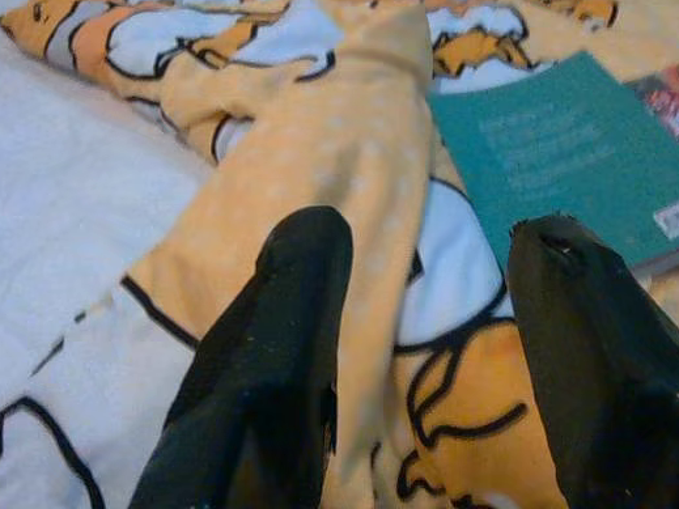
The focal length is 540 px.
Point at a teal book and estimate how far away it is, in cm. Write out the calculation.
Location: (581, 162)
Opposite edges: (478, 214), (666, 130)
Span in pixels = sqrt((666 - 478)^2 + (214 - 130)^2) = 206 px
Actual span: about 13.5 cm
Depth = focal length * actual span / span in pixels = 540 * 13.5 / 206 = 35.4 cm
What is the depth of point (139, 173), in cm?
40.4
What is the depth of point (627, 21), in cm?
53.4
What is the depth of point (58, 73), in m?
0.54
